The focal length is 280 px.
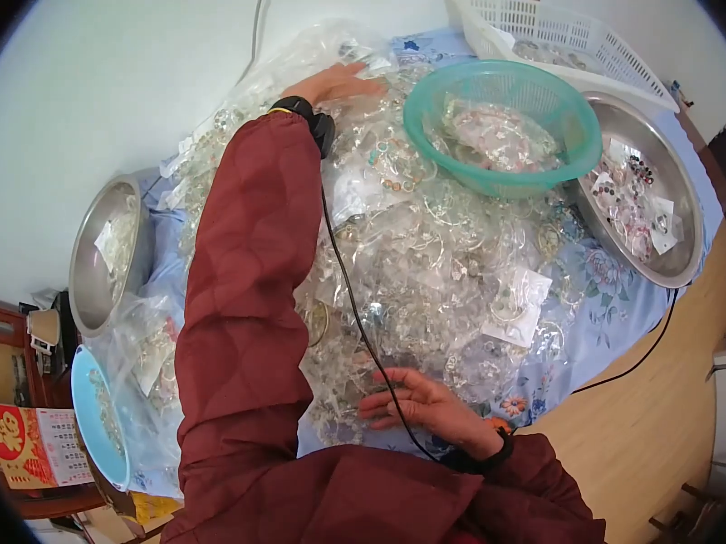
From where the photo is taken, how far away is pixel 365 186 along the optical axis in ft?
0.95

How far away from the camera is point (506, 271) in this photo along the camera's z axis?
0.31 meters

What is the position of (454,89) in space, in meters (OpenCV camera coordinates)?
(0.129, -0.258, 0.316)

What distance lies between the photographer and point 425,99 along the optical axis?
30.4cm

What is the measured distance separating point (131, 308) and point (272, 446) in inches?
15.46

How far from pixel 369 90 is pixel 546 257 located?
33.6cm

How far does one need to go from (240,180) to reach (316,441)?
34.8 centimetres

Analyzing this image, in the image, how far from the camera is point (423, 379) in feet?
0.97

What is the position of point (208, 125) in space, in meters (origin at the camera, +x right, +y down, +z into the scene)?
(-0.362, -0.342, 0.512)

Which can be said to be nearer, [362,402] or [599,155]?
[599,155]

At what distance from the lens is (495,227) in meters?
0.31

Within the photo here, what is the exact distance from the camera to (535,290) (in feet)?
1.01

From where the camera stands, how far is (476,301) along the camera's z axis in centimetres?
32.5

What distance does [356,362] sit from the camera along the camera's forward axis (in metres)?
0.33

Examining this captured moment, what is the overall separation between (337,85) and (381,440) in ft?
1.55

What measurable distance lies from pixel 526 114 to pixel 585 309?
296 millimetres

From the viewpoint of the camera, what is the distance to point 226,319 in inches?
6.78

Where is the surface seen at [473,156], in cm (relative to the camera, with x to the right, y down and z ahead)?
(14.2, -14.9, 31.7)

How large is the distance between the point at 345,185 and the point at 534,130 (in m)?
0.27
